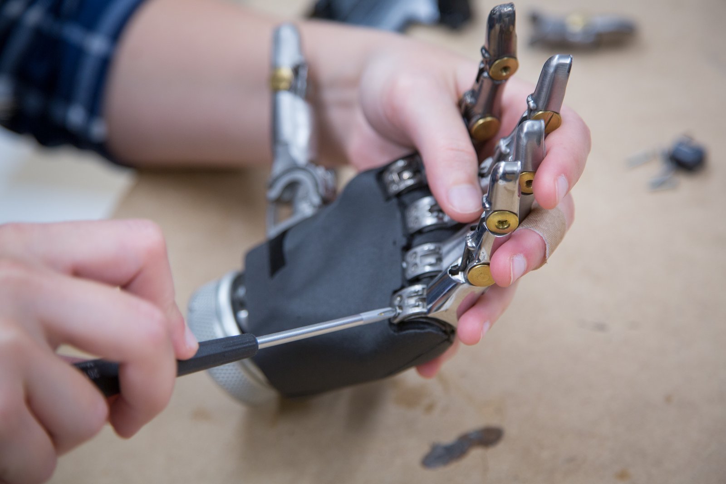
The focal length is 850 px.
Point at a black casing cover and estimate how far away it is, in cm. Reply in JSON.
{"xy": [337, 289], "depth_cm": 32.6}
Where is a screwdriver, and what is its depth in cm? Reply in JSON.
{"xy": [232, 349], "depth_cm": 29.3}
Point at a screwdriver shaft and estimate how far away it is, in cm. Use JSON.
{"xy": [325, 328], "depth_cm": 30.6}
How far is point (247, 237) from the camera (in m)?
0.458
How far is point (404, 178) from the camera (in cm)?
33.6
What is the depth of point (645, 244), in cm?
43.2
